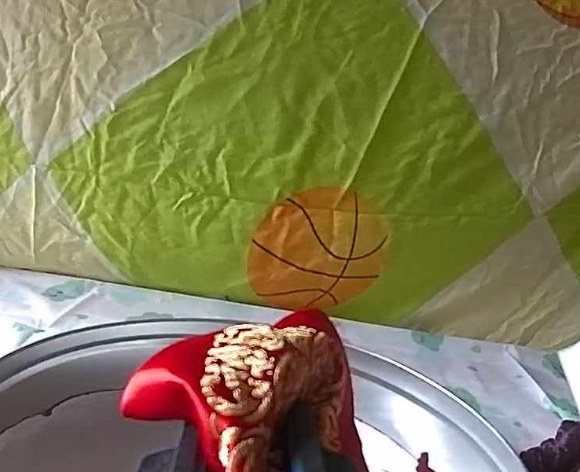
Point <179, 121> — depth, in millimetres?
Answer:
468 millimetres
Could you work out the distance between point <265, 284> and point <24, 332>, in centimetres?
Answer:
25.5 centimetres
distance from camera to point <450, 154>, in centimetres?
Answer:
48.2 centimetres
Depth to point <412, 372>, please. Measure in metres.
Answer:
0.268 metres
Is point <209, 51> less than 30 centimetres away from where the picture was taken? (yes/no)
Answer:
no
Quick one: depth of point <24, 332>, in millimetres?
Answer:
371 millimetres
